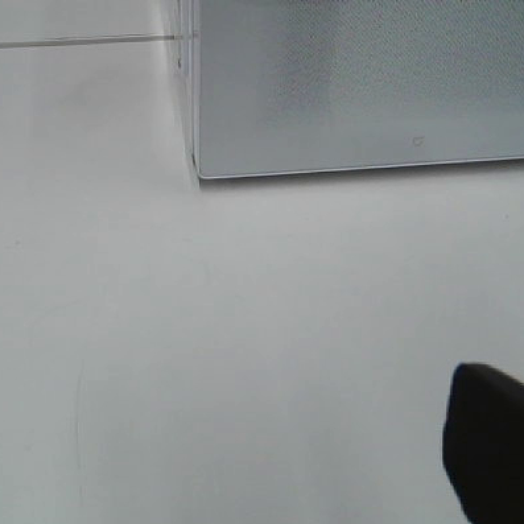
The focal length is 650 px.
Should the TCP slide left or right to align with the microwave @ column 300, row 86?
right
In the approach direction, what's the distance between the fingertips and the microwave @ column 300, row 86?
37.3 centimeters
